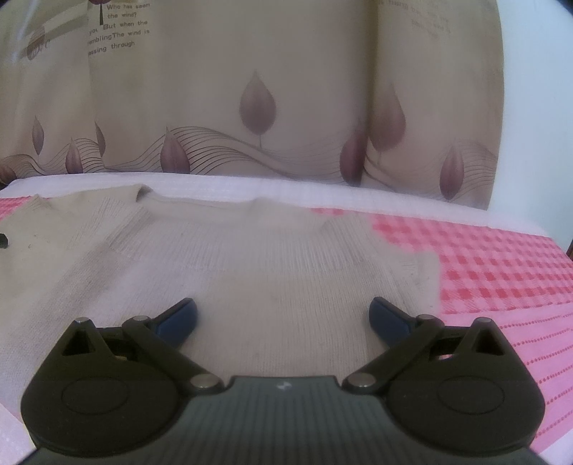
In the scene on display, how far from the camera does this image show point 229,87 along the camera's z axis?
0.331 m

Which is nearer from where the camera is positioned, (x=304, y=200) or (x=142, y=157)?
(x=304, y=200)

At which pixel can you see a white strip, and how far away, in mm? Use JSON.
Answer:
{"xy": [251, 186], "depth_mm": 354}

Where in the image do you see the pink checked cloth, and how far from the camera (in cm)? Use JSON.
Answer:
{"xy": [501, 265], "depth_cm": 22.7}

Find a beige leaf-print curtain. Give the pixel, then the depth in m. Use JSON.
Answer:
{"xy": [258, 107], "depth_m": 0.345}

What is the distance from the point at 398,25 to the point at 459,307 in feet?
0.995

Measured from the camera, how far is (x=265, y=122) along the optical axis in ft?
1.168

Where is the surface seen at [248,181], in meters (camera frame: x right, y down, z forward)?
(-0.051, -0.077, 0.371)

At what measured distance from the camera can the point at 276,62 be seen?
0.308 metres

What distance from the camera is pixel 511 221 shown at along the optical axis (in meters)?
0.340

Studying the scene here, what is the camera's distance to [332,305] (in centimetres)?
15.5

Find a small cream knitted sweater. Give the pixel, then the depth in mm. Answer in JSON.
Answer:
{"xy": [251, 272], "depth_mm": 170}

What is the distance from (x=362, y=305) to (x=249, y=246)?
0.090 m

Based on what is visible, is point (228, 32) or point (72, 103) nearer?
point (228, 32)

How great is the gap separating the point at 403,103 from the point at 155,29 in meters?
0.362

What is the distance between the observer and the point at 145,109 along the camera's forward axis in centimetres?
34.2

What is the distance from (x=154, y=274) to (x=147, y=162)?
1.002 feet

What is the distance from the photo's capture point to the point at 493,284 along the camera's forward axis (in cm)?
19.9

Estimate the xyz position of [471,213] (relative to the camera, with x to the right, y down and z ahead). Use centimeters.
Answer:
(28.9, -3.6, 34.4)

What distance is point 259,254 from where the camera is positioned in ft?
0.615
